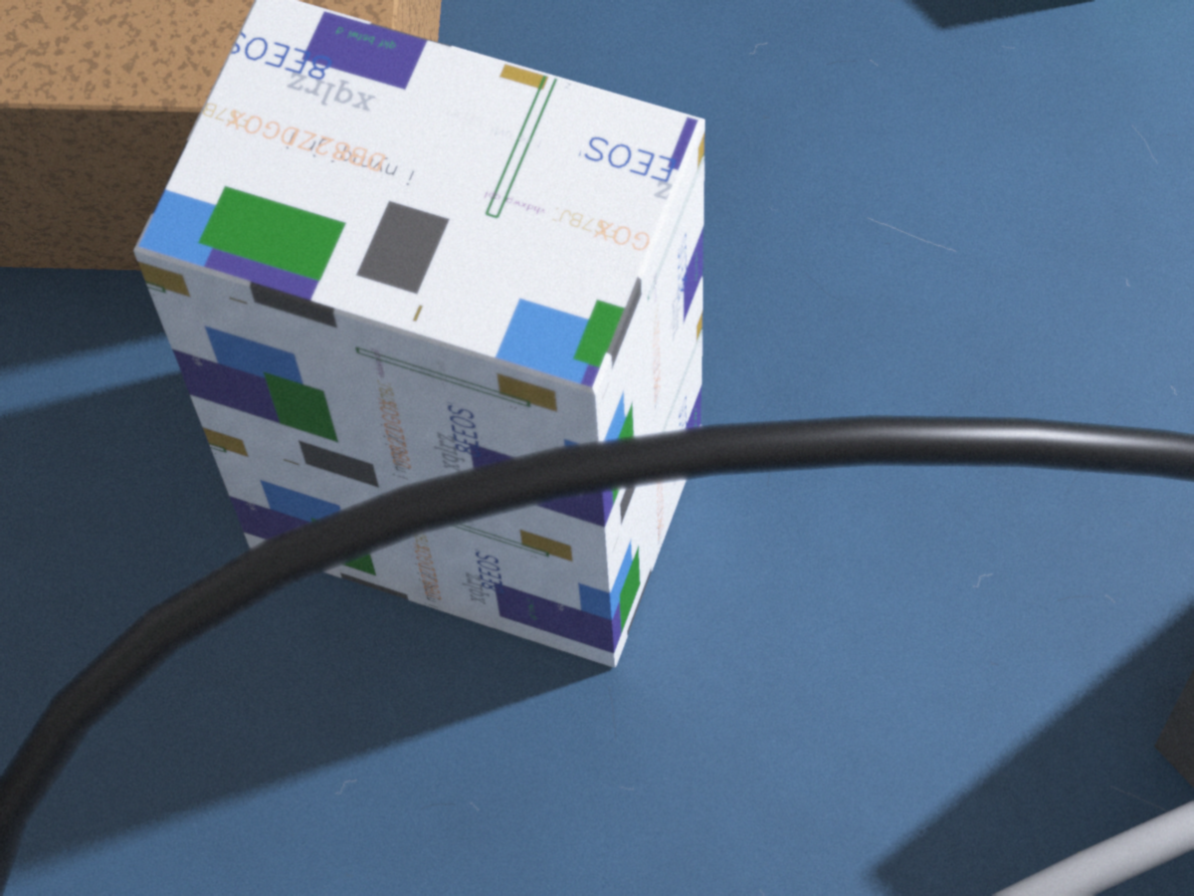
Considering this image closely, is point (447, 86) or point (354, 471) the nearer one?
point (447, 86)

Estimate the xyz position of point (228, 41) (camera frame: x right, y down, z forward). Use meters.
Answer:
(-0.084, -0.093, 0.612)

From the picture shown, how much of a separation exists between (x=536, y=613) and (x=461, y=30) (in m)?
0.17

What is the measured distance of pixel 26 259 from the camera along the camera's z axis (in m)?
0.67

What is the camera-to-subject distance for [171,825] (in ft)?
2.03

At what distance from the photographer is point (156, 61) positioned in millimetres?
611

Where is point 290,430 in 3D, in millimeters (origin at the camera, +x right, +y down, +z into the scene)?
(-65, -4, 565)

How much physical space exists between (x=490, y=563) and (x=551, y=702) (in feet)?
0.16

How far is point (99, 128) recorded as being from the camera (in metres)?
0.61

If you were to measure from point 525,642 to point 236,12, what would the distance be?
161 mm

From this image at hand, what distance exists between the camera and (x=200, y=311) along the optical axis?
1.720 feet

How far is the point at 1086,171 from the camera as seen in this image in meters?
0.68

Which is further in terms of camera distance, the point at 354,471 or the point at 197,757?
the point at 197,757

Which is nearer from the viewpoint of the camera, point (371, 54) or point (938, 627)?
point (371, 54)

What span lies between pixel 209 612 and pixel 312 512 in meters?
0.28

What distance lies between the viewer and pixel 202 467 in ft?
2.15

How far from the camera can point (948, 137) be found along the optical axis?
0.69 m
